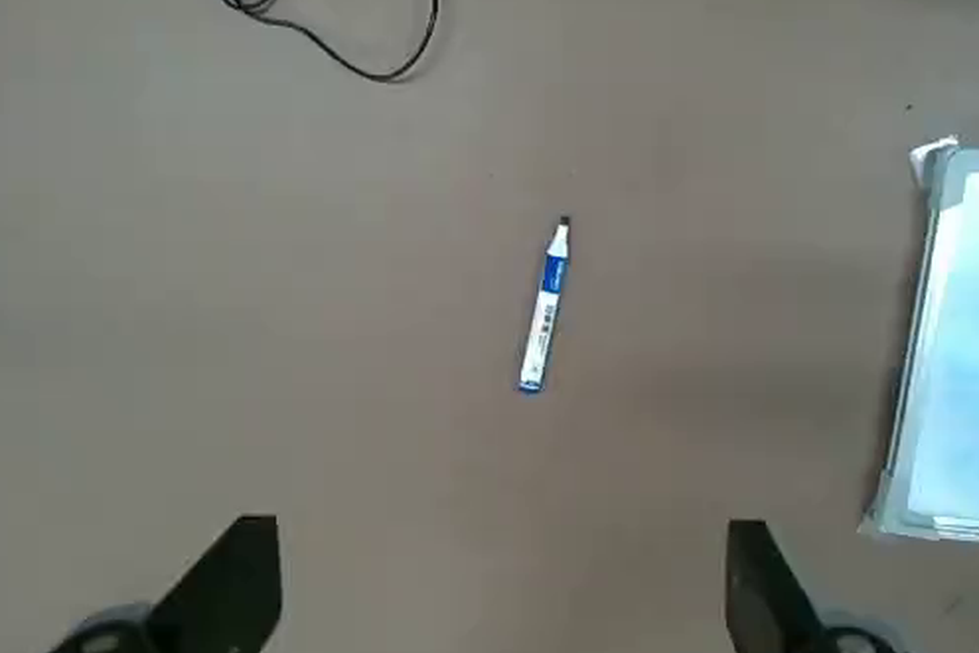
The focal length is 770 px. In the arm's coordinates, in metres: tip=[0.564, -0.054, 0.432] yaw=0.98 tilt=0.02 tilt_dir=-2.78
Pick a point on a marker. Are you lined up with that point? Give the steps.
Marker: at (555, 257)
Spot straight below the gripper: (556, 286)
Offset right in the image ≈ 0.000 m
Offset up in the image ≈ 0.022 m
Image right, in the arm's axes = (cos(yaw), sin(yaw)) = (cos(0.98), sin(0.98)) = (0.557, 0.830)
Image up, in the arm's axes = (-sin(yaw), cos(yaw)) = (-0.830, 0.557)
Move = offset right * image right + offset up * image up = 0.000 * (0.557, 0.830) + 0.022 * (-0.830, 0.557) = (-0.018, 0.012) m
Goal = tip + move = (0.564, -0.054) + (-0.018, 0.012) = (0.546, -0.042) m
Distance to move = sqrt((-0.018)^2 + 0.012^2) = 0.022 m
Lined up (within 0.02 m)? 0.022 >= 0.02, so no
